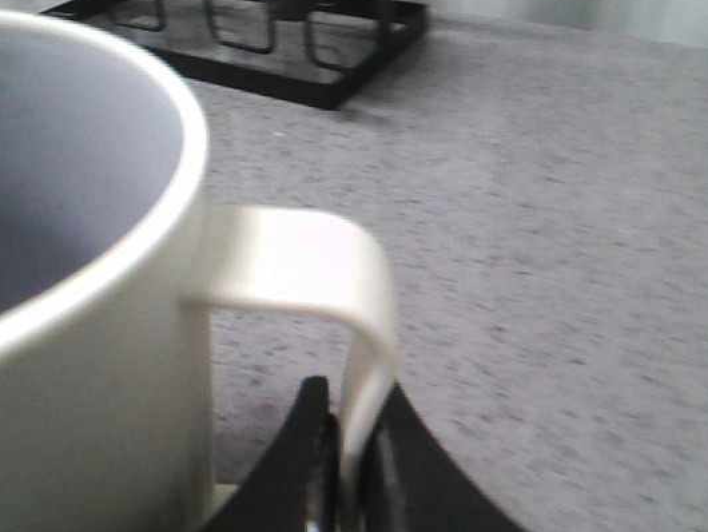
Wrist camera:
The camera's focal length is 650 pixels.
Q1. How far does the camera sit from the point at (167, 408)?
A: 6.0 inches B: 3.2 inches
A1. B

Q2. How far does the camera sit from the point at (87, 521)?
A: 1.6 inches B: 3.1 inches
A2. B

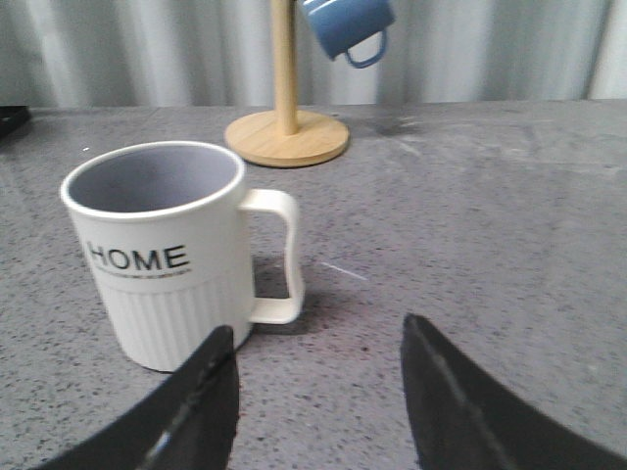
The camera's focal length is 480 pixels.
Q3. How far does the camera sit from the point at (177, 202)?
A: 6.5 inches B: 10.3 inches
A3. B

Q4. How far does the camera sit from the point at (237, 404)?
A: 4.3 inches B: 8.2 inches C: 2.2 inches
A4. A

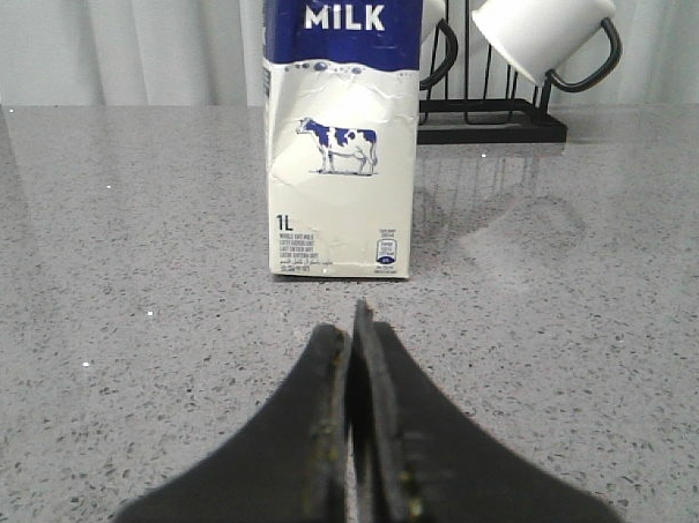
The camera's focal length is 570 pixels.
Q5. How far does the camera sit from the point at (356, 251)?
A: 7.8 inches B: 3.7 inches C: 11.4 inches D: 5.4 inches
A5. C

Q6. How far does the camera sit from the point at (637, 326)?
A: 17.7 inches B: 50.4 inches C: 10.5 inches D: 29.9 inches
A6. C

